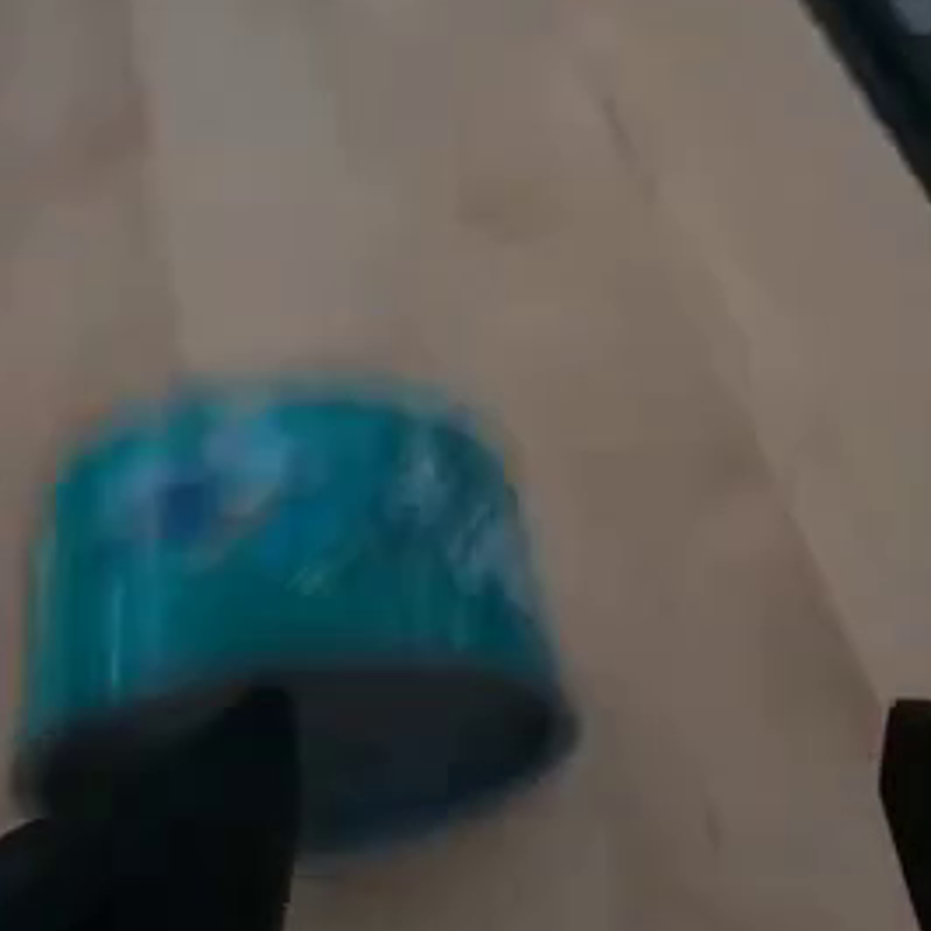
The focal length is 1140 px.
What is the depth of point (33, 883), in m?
0.067
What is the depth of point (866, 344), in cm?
20.6
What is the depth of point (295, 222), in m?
0.216
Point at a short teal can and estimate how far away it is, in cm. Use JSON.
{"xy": [281, 547], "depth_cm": 11.0}
